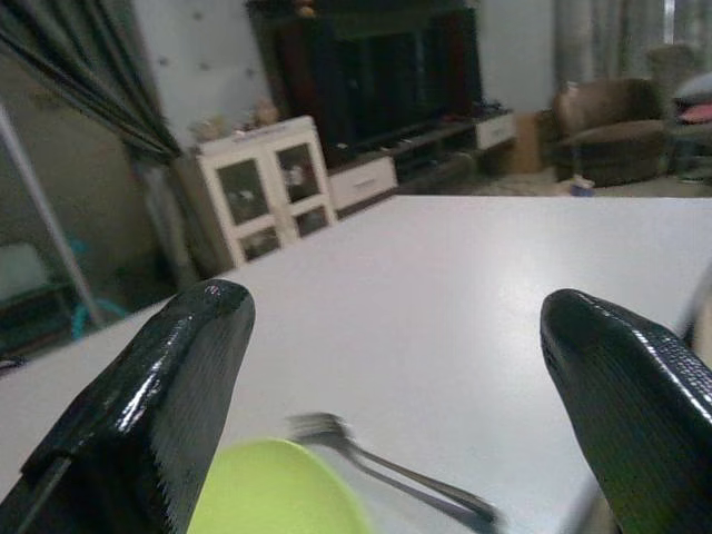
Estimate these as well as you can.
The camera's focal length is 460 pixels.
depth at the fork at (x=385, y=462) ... 0.324 metres
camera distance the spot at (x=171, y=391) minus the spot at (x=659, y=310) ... -0.361 metres
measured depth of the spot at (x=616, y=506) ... 0.074 metres
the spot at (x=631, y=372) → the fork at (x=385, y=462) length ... 0.284 metres
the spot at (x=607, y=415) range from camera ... 0.075 metres
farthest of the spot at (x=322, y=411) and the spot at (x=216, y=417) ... the spot at (x=322, y=411)
